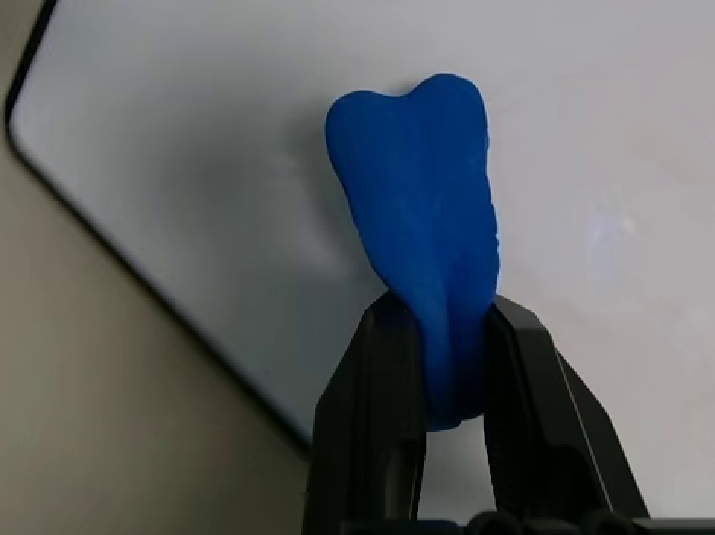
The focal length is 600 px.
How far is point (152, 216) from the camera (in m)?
0.167
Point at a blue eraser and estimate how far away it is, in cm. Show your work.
Position in the image: (406, 155)
Edges: (399, 97), (465, 418)
Apparent size = √((465 - 399)² + (418 - 97)²) = 328 px
Physical size ≈ 6.4 cm
Depth = focal length · physical size / apparent size = 600 · 6.4 / 328 = 11.7 cm
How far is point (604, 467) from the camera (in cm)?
8.1
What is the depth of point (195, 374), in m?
0.166
